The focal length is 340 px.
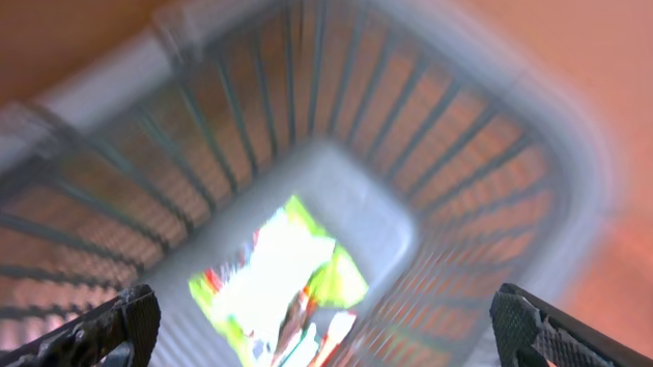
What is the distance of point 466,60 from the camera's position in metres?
0.229

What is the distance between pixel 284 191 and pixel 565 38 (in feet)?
1.312

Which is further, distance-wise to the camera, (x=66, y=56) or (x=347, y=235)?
(x=347, y=235)

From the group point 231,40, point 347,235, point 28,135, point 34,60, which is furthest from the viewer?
point 347,235

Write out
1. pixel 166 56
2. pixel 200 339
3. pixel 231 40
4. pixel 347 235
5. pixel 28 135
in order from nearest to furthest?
pixel 28 135
pixel 166 56
pixel 231 40
pixel 200 339
pixel 347 235

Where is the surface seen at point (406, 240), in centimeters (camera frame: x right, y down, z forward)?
(10.8, 7.6, 45.4)

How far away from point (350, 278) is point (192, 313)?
0.651 ft

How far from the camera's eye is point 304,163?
18.75 inches

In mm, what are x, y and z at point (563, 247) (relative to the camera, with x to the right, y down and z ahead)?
(146, 39, 205)

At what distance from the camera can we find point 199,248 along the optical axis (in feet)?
1.408

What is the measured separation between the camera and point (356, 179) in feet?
1.555

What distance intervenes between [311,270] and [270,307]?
6.8cm

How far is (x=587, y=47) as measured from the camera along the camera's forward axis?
394 mm

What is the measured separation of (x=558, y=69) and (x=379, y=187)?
0.278 meters

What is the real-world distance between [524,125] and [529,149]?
20 mm

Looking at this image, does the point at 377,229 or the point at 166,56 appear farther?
the point at 377,229

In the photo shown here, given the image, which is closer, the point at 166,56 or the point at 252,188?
the point at 166,56

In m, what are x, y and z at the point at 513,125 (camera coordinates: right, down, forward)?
(0.136, -0.042, 0.243)

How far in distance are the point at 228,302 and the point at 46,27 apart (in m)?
0.324

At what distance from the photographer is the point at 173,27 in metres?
0.204

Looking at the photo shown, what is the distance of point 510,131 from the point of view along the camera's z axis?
24.8 centimetres

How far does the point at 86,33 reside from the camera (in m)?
0.295

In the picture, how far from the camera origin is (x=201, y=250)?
0.429m
